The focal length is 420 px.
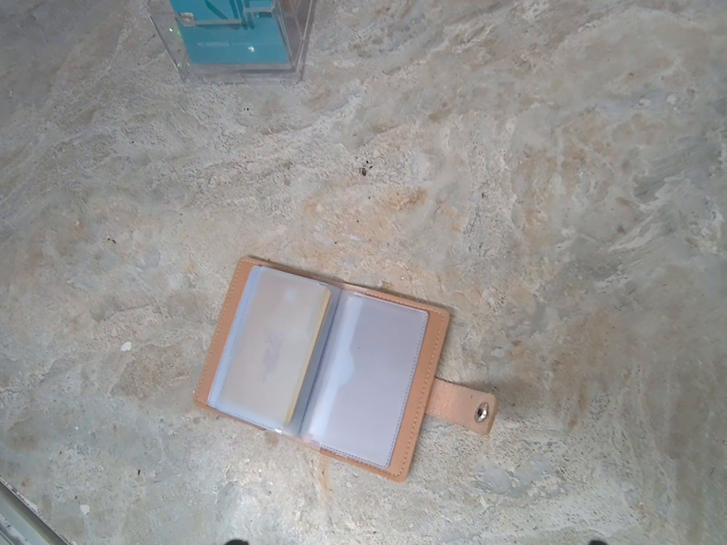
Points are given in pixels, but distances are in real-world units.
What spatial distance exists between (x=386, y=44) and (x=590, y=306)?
239 mm

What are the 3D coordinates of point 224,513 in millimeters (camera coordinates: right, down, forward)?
(-93, 152, 275)

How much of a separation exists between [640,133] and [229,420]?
0.331m

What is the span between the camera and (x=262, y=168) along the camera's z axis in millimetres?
343

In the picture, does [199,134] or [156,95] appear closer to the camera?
[199,134]

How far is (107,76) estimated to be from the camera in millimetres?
416

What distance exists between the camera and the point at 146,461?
302mm

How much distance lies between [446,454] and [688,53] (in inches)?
11.54

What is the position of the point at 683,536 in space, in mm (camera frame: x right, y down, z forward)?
(177, 135, 197)

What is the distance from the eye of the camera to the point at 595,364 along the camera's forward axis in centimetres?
23.5

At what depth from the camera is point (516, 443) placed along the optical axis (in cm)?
23.6

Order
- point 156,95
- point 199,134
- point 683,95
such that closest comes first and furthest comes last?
point 683,95
point 199,134
point 156,95

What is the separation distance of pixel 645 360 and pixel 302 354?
0.213 metres

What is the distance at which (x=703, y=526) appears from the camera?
0.196m

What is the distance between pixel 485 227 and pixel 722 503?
7.98 inches

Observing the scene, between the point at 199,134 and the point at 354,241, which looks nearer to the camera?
the point at 354,241

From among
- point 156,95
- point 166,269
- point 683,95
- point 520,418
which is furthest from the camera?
point 156,95

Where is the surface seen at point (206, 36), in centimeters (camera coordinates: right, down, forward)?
(-11.9, -16.7, 36.2)

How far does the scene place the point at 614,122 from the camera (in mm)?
275

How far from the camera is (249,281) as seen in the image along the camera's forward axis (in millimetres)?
309

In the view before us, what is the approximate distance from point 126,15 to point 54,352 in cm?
28.5

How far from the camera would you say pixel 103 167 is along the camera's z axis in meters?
0.388

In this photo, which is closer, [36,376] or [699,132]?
[699,132]
